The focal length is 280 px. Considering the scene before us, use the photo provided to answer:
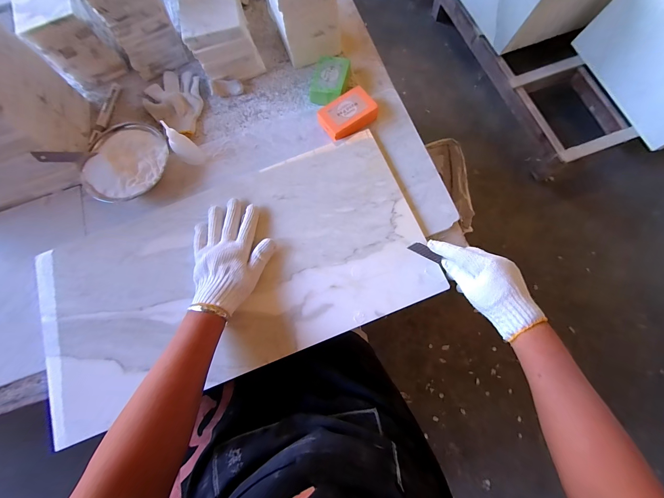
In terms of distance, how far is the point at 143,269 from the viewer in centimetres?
46.3

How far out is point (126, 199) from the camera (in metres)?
0.486

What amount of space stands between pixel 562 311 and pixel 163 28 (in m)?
1.666

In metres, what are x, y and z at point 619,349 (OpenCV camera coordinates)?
(1.184, 0.415, 1.165)

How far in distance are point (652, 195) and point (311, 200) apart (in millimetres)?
1809

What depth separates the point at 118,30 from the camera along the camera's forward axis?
525 millimetres

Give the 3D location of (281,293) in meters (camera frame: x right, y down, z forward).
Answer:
(-0.078, 0.069, 0.439)

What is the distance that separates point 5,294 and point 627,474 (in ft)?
2.838

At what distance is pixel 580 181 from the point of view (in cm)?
128.0

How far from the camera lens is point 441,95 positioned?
61.03 inches

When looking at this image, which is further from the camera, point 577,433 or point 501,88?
point 501,88

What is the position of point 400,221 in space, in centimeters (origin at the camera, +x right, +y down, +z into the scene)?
(11.1, -4.4, 45.7)

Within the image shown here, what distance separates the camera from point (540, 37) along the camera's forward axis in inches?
50.76

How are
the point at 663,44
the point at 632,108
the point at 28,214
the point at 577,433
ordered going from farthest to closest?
the point at 632,108 → the point at 663,44 → the point at 28,214 → the point at 577,433

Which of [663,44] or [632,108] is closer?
[663,44]

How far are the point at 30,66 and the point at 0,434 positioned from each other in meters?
1.776

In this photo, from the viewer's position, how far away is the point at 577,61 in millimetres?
1317

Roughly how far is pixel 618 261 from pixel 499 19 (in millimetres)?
1227

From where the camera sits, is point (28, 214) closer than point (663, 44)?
Yes

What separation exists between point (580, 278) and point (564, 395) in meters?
1.232

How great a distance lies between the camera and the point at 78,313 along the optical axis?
17.96 inches

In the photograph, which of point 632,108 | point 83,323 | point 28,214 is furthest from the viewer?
point 632,108

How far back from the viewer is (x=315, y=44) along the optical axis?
537mm
